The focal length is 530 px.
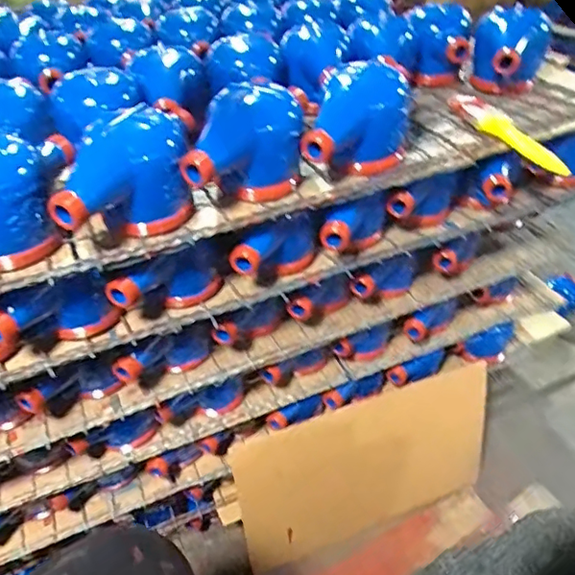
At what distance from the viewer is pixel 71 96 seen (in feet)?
1.572

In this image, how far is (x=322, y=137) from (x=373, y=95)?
6.5cm

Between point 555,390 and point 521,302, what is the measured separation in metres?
0.345

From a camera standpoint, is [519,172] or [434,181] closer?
[434,181]

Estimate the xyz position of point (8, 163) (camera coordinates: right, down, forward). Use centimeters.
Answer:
(-20.1, -8.9, 37.8)

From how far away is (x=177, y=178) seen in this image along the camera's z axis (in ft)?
1.367

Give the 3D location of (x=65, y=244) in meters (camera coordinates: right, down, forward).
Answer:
(-0.182, -0.035, 0.435)

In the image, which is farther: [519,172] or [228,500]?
[228,500]

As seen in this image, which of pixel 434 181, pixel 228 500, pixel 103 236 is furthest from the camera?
pixel 228 500

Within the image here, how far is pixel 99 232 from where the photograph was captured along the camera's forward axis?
450 mm

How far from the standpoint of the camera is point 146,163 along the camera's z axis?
0.405 m

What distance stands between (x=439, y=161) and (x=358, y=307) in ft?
0.690

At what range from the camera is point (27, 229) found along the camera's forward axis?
15.77 inches

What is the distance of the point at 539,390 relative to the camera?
1.031m

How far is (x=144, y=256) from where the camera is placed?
420mm

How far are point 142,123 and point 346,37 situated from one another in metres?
0.301

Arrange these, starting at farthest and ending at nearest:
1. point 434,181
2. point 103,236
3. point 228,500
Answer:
point 228,500 → point 434,181 → point 103,236

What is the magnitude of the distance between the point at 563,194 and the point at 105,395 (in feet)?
1.877

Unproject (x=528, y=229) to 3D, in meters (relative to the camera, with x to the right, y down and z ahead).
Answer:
(0.348, -0.083, 0.774)

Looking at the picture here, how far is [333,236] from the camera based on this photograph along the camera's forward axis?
1.637 feet

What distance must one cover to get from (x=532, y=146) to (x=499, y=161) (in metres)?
0.035

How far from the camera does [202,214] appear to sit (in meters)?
0.465

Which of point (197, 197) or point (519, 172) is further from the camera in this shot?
point (519, 172)
